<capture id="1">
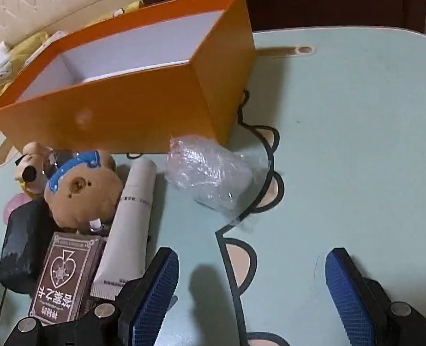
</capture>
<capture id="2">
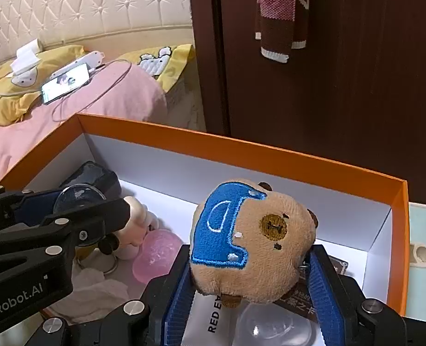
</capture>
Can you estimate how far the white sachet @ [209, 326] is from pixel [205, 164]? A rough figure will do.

94 millimetres.

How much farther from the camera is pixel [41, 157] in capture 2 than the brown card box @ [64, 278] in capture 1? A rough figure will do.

62 millimetres.

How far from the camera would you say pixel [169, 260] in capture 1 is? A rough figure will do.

106 millimetres.

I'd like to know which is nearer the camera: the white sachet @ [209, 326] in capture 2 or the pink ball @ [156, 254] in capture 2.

The white sachet.

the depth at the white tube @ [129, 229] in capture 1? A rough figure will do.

143 millimetres.

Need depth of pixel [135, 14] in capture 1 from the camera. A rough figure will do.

233 millimetres.

